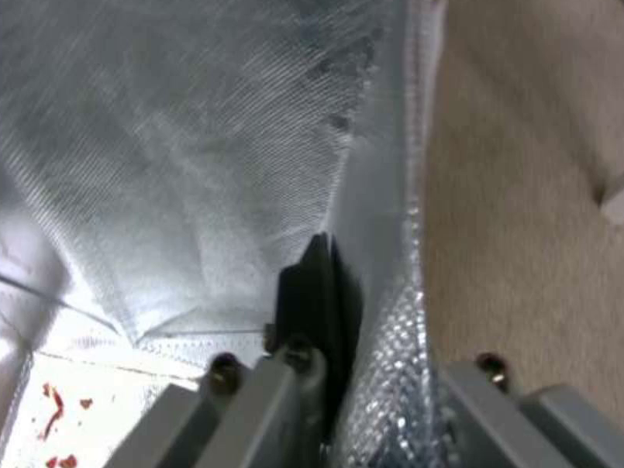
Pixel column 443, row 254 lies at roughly 43.6 centimeters from the camera.
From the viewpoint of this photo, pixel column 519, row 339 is 40.7 centimeters away.
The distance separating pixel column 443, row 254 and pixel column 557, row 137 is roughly 31.6 centimeters.
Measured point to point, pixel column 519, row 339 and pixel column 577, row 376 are 6.7 centimeters apart.
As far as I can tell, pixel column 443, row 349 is 37.5 centimeters from the camera.
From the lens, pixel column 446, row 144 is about 52.7 centimeters away.
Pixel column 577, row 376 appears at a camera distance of 40.4 centimeters.
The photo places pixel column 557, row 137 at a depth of 60.2 centimeters.
